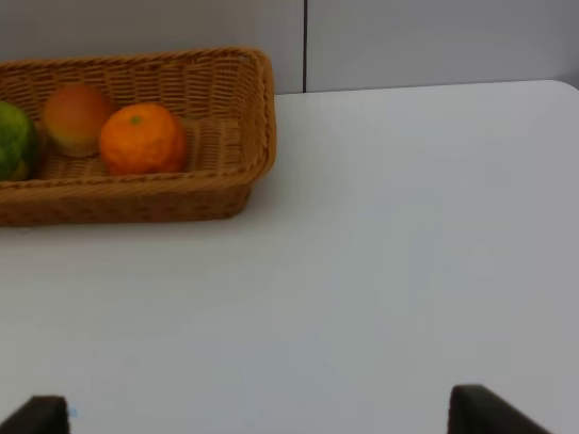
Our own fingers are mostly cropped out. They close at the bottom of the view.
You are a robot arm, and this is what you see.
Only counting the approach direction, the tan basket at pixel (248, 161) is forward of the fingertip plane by 44 centimetres.
